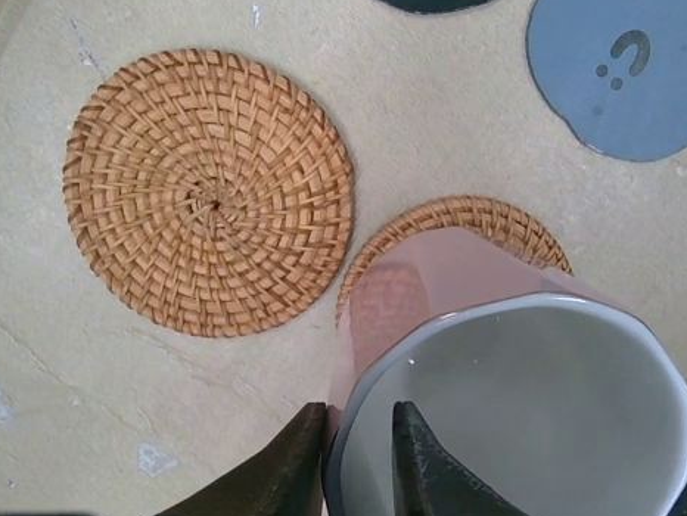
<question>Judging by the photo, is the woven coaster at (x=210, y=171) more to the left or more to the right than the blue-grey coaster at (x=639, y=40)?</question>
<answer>Left.</answer>
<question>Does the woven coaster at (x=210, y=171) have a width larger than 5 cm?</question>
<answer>Yep.</answer>
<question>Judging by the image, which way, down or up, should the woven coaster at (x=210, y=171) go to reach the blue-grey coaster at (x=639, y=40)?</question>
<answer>Up.</answer>
